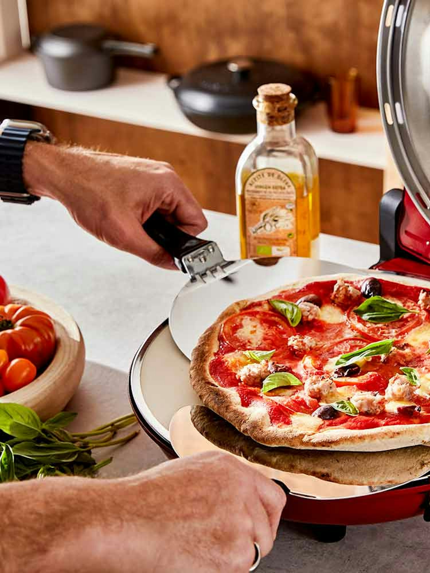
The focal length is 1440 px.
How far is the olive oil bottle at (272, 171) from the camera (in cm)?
140.6
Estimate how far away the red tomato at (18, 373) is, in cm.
128.1
